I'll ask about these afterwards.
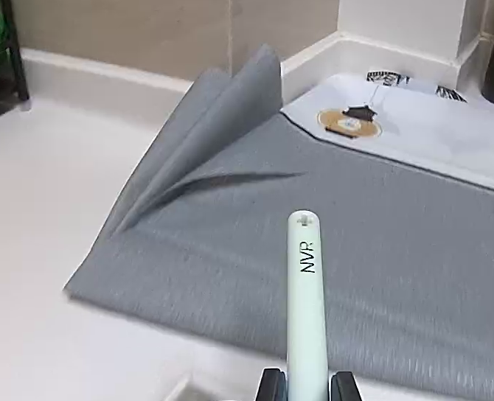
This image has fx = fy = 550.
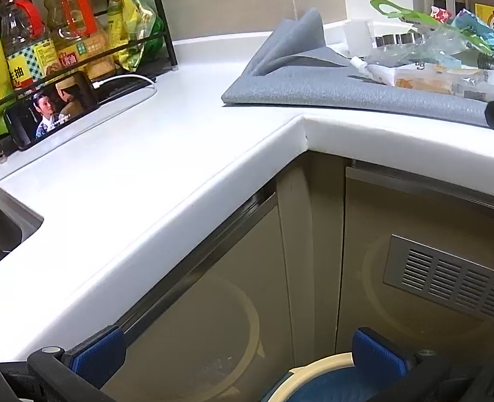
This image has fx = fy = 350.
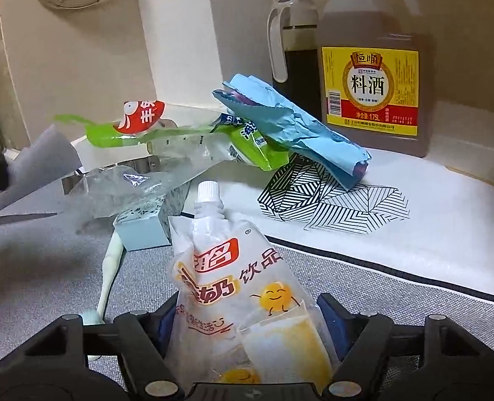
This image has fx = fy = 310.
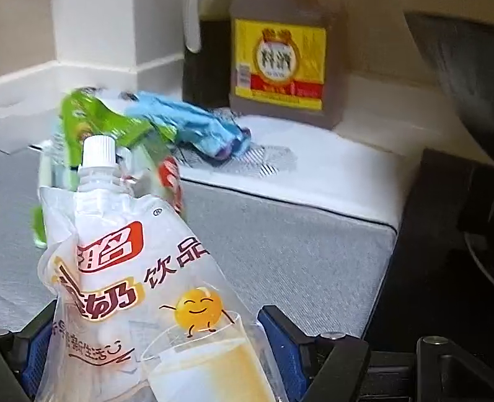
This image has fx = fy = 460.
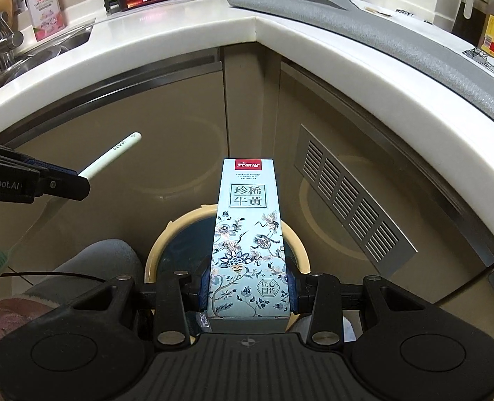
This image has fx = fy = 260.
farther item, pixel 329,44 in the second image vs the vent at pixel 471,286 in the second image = pixel 329,44 in the second image
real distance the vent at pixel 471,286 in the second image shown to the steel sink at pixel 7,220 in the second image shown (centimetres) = 51.5
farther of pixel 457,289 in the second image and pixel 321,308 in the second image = pixel 321,308 in the second image
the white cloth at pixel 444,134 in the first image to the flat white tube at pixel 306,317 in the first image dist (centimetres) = 45.8
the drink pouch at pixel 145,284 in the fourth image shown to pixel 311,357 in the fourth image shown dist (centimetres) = 5.3
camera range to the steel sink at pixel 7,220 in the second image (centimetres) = 31.2
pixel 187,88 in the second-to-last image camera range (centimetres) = 61.1
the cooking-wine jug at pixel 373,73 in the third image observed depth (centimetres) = 29.9
